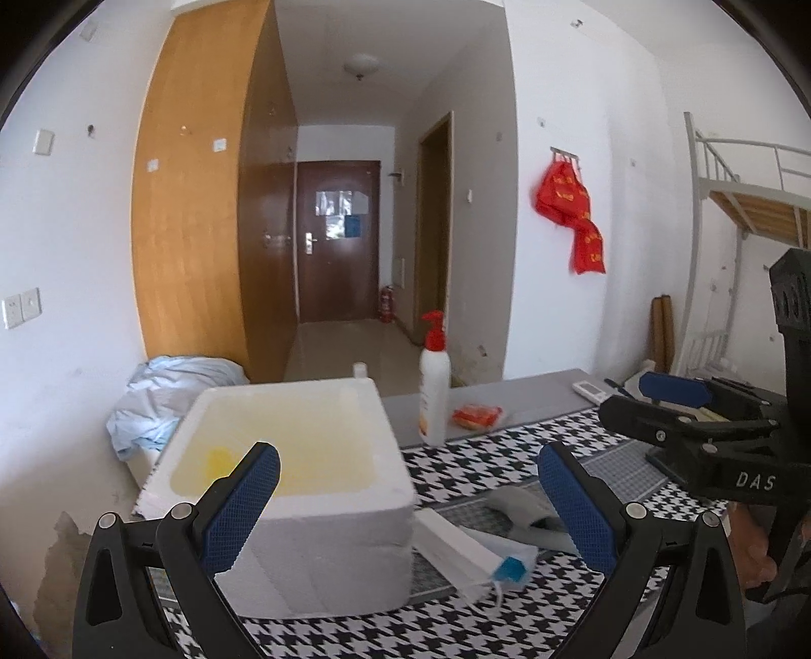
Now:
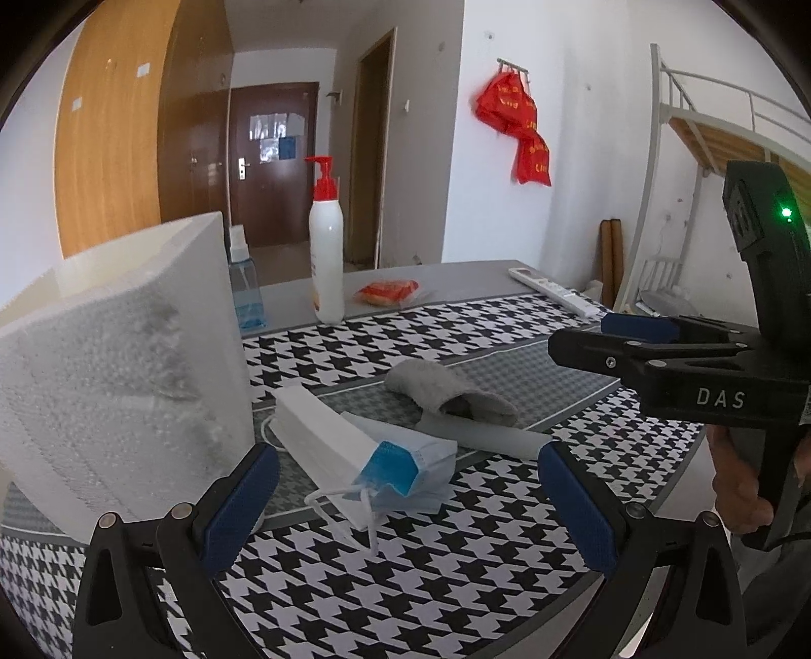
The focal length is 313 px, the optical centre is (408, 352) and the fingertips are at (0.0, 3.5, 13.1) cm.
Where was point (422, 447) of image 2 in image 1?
[522, 554]
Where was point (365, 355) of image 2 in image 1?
[465, 476]
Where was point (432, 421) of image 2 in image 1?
[521, 532]
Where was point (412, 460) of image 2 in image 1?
[522, 565]
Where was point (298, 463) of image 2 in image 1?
[429, 561]
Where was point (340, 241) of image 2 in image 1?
[446, 384]
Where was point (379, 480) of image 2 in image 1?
[504, 577]
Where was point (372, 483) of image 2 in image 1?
[500, 579]
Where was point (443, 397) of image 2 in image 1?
[532, 519]
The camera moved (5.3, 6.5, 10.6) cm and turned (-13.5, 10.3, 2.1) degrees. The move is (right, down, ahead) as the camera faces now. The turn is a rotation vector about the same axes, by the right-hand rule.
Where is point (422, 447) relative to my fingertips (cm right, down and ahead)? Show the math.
In image 1: (522, 554)
Lens distortion: too large to triangulate
Depth by eye ≈ 17.8 cm
Right of the camera ≈ 0.9 cm
Down from the camera ≈ 5.6 cm
From the fingertips = (right, down, depth) - fingertips = (0.9, 5.6, 17.8) - (0.0, 3.5, 13.1) = (0.9, 2.1, 4.7) cm
Between the fingers? no
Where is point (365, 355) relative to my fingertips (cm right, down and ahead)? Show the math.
In image 1: (465, 476)
Lens distortion: too large to triangulate
Depth by eye ≈ 32.4 cm
Right of the camera = (x - centre x) × depth / focal length = (365 - 408) × 32.4 / 313 = -4.5 cm
Down from the camera = (y - centre y) × depth / focal length = (355 - 352) × 32.4 / 313 = 0.3 cm
From the fingertips = (right, down, depth) - fingertips = (-4.5, 0.3, 32.4) - (0.0, 3.5, 13.1) = (-4.5, -3.2, 19.3) cm
Between the fingers? no
